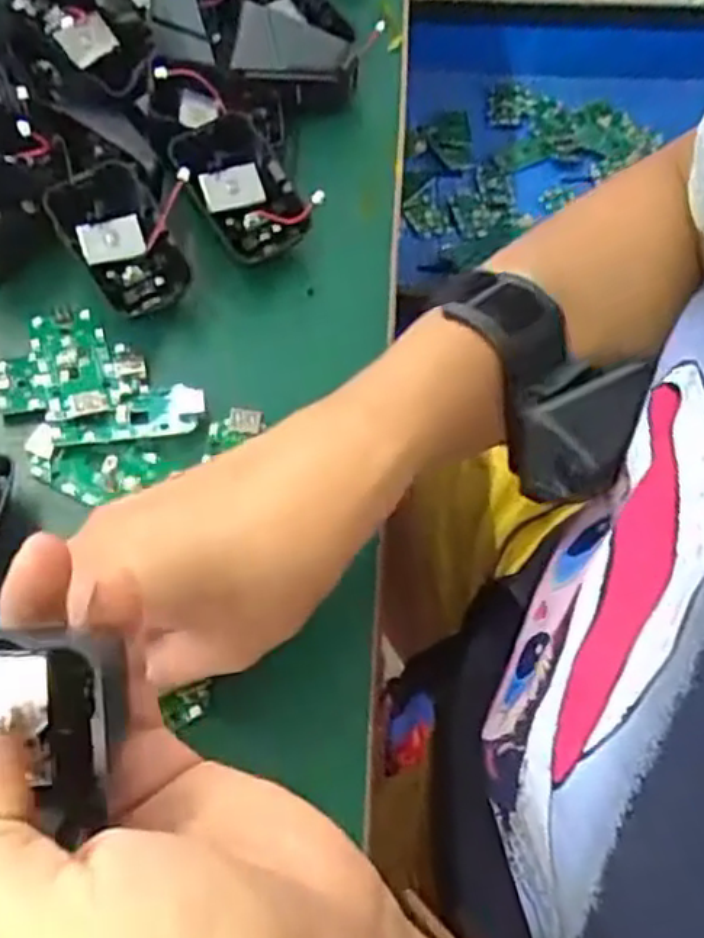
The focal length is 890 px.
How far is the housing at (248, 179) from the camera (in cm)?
41.6
